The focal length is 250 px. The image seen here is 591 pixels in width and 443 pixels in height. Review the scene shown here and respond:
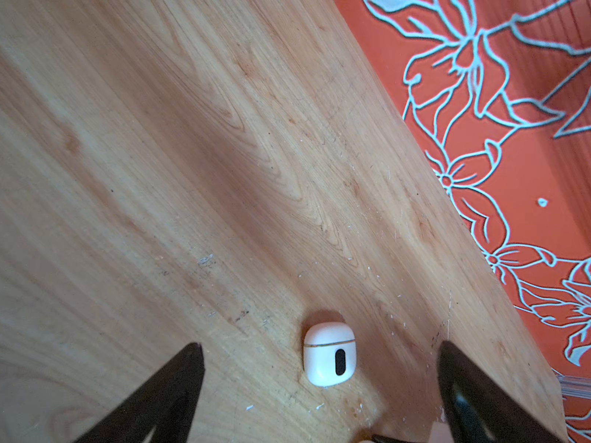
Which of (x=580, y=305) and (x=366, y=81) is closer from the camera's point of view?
(x=366, y=81)

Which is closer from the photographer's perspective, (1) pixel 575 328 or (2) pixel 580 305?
(2) pixel 580 305

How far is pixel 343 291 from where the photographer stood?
0.269 metres

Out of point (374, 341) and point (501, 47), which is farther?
point (501, 47)

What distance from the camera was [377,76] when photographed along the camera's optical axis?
0.448 metres

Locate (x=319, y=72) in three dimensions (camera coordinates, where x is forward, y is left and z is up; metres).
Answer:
(0.346, -0.035, 0.199)

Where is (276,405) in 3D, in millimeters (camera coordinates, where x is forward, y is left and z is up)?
(200, 14, -134)

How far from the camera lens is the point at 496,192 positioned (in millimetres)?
479

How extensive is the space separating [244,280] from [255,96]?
179 millimetres

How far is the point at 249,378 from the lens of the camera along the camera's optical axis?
0.194m

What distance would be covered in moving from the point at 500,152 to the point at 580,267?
30.3 centimetres

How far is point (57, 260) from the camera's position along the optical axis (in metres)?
0.154

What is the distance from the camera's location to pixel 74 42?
185 mm

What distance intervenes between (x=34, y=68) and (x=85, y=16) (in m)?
0.057

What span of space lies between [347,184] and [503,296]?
1.711ft

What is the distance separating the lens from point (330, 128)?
33.0 centimetres

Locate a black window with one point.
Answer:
(340,362)

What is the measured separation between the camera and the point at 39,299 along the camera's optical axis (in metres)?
0.146
